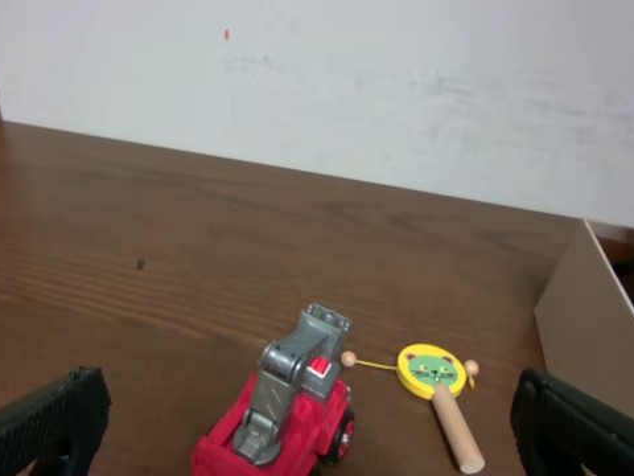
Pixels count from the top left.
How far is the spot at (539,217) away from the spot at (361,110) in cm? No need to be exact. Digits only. 28
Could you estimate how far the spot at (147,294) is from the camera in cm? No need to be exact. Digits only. 36
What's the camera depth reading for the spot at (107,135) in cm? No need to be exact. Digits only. 64
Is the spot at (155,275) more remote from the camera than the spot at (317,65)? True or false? False.
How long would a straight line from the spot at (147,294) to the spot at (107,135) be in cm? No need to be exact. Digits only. 38
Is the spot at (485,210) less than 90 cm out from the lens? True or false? True.
